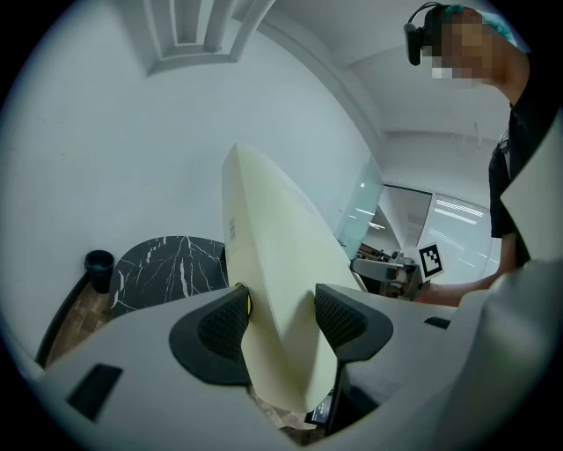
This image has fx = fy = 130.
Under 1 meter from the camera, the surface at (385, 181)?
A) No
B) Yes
A) No
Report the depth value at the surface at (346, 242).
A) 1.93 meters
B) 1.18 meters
A) 1.93 meters
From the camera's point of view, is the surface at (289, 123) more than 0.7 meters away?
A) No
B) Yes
B) Yes
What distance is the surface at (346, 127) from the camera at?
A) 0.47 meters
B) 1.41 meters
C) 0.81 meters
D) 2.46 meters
B) 1.41 meters
